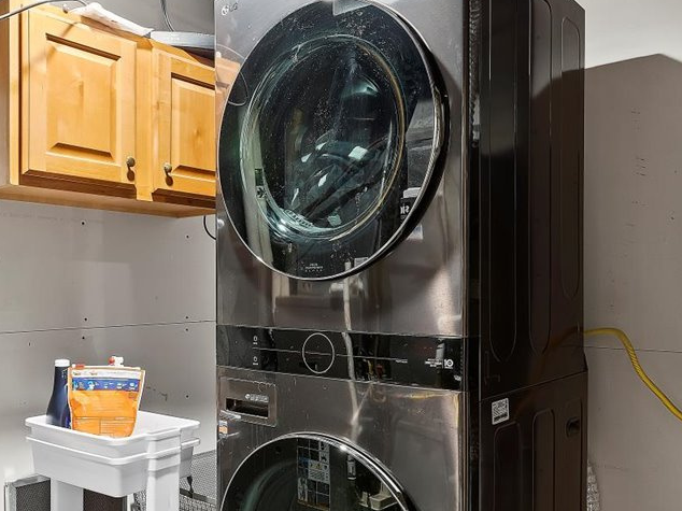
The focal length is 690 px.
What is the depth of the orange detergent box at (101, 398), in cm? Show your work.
Opposite edges: (111, 357), (111, 438)
Physical size ≈ 25.2 cm
Size in pixels = 438 − 357 = 81 px
Depth = focal length × physical size / size in pixels = 690 × 25.2 / 81 = 214.7 cm
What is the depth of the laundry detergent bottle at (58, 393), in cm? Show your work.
Opposite edges: (59, 358), (58, 426)
Physical size ≈ 22.3 cm
Size in pixels = √((59 − 58)² + (426 − 358)²) = 68 px
Depth = focal length × physical size / size in pixels = 690 × 22.3 / 68 = 226.3 cm
